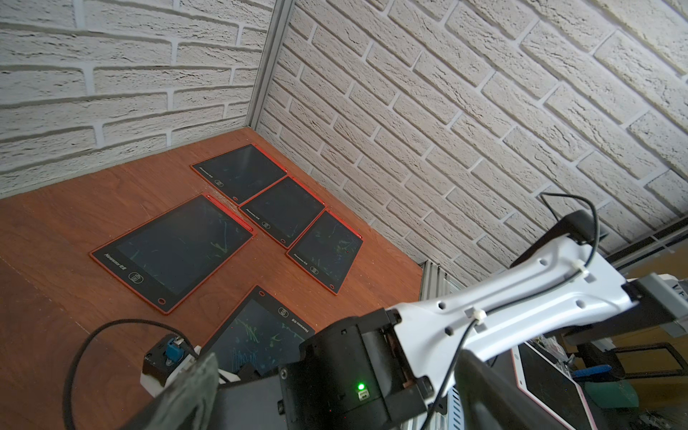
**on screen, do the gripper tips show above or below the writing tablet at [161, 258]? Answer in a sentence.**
In the photo, the gripper tips are below the writing tablet at [161, 258].

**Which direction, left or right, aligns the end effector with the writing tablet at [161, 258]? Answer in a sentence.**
With the gripper as reference, the writing tablet at [161, 258] sits to the left.

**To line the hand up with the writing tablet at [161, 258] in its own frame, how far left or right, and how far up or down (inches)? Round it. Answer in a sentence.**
Aligning the claw with the writing tablet at [161, 258] in the end effector's frame takes 12 inches to the left and 6 inches down.

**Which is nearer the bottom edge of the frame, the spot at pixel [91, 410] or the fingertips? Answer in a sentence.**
The spot at pixel [91, 410] is closer to the bottom edge than the fingertips.

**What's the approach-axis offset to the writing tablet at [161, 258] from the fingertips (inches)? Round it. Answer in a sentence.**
Projected onto the approach axis, the distance from the fingertips to the writing tablet at [161, 258] comes to 11 inches.

